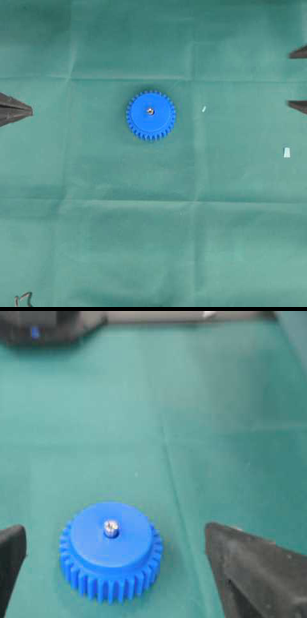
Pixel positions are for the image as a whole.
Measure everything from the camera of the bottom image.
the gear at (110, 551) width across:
8.8 cm.
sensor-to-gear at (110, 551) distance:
43.3 cm.
